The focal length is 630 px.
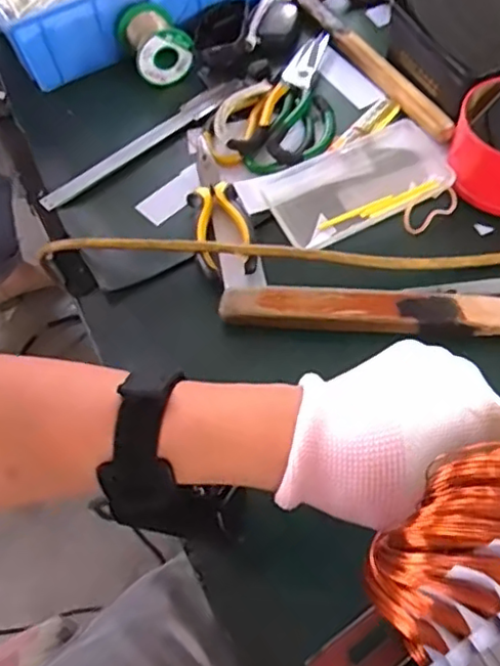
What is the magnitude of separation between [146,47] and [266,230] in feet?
0.760

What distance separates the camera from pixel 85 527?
3.830 ft

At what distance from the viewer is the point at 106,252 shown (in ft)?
1.694

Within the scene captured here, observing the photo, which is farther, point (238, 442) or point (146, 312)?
point (146, 312)

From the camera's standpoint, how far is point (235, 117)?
59.0 cm

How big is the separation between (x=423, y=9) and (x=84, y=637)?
642 millimetres

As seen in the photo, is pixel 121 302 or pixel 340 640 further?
pixel 121 302

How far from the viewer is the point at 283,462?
29.0 cm

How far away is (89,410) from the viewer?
0.309 meters

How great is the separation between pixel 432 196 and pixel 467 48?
0.168m

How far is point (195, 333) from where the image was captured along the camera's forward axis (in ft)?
1.661

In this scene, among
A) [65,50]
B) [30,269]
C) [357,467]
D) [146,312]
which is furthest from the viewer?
[30,269]

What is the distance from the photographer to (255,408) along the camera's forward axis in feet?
1.001

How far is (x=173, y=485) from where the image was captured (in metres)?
0.316

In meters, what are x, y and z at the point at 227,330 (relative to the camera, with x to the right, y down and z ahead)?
(-0.016, -0.003, 0.506)

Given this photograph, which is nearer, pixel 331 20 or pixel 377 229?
pixel 377 229

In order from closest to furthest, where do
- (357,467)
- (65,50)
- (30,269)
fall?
1. (357,467)
2. (65,50)
3. (30,269)

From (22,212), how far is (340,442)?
1186 millimetres

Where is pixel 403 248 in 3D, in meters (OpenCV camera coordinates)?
(0.127, -0.071, 0.507)

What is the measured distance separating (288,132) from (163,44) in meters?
0.162

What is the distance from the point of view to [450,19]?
56.6 centimetres

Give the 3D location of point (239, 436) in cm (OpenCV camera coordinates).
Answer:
(-0.4, 4.6, 29.4)

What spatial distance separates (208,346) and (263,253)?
0.283 feet
